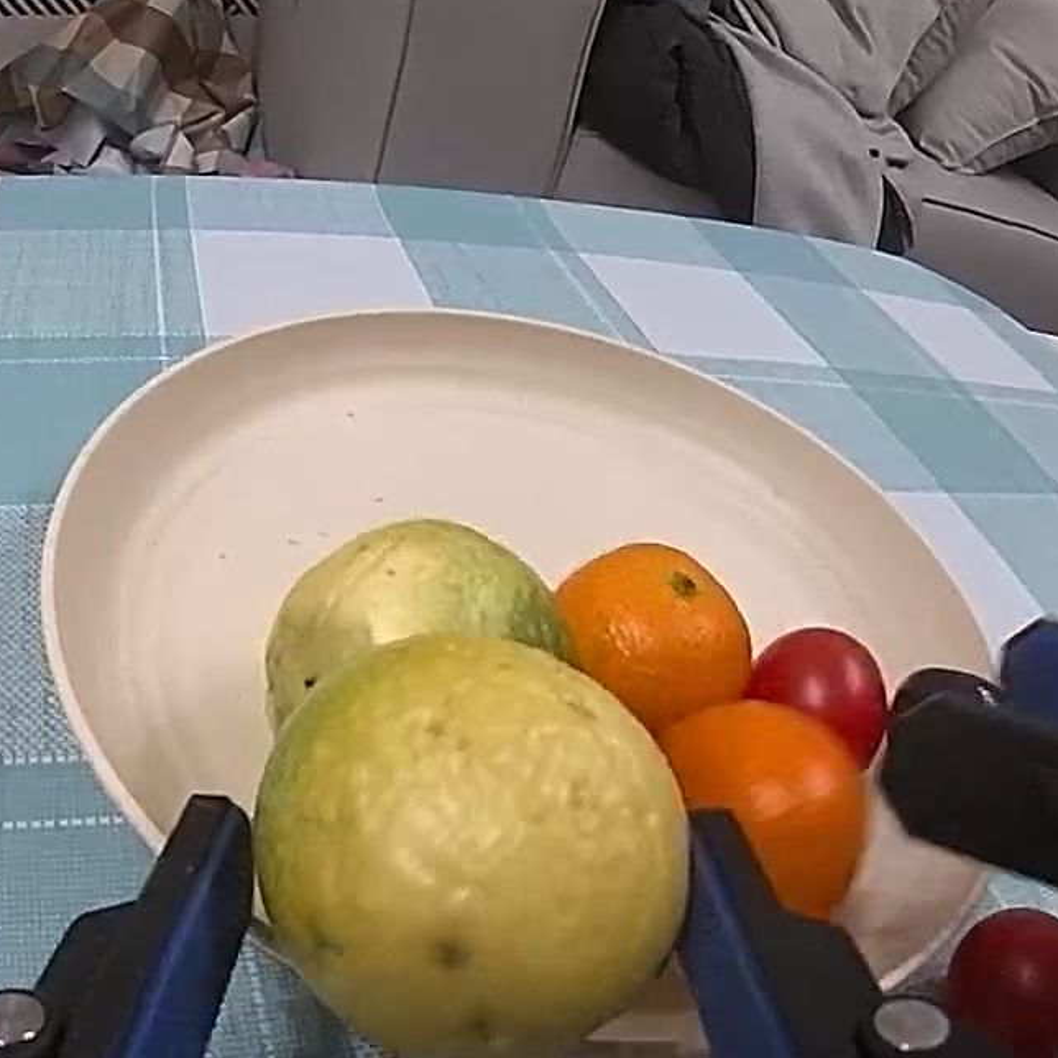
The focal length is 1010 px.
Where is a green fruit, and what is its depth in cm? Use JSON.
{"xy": [408, 587], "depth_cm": 14.4}
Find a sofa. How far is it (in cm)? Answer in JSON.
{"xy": [457, 28], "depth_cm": 78.0}
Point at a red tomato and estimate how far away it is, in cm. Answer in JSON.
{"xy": [818, 685], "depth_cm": 17.9}
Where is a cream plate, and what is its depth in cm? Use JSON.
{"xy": [490, 340], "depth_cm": 26.5}
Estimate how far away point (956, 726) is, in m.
0.111
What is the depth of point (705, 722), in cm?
16.1
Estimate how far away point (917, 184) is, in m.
1.087
